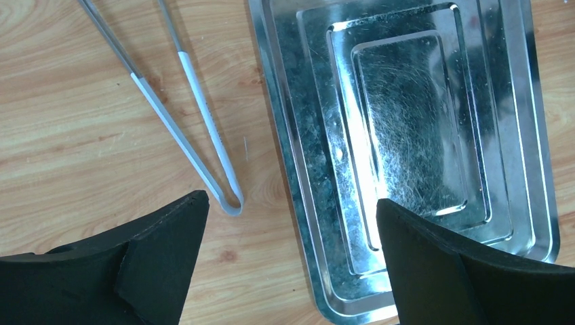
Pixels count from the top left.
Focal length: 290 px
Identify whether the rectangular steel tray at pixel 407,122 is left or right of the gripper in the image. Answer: Right
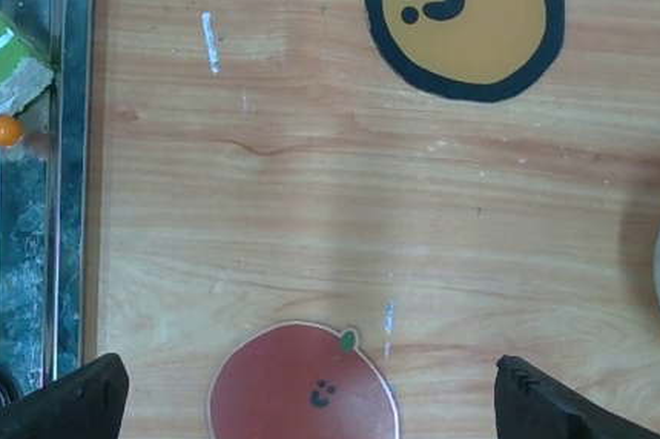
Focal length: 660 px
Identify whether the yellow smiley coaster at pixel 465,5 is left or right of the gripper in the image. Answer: Right
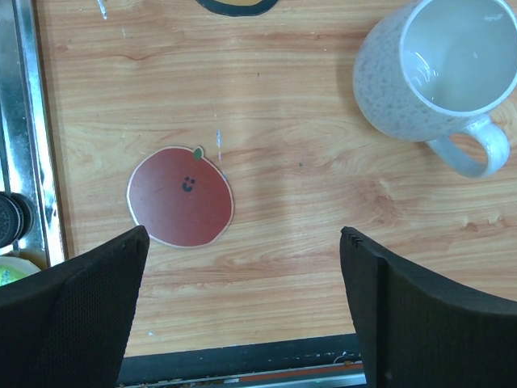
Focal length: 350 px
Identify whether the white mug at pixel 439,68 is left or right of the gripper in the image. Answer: Right
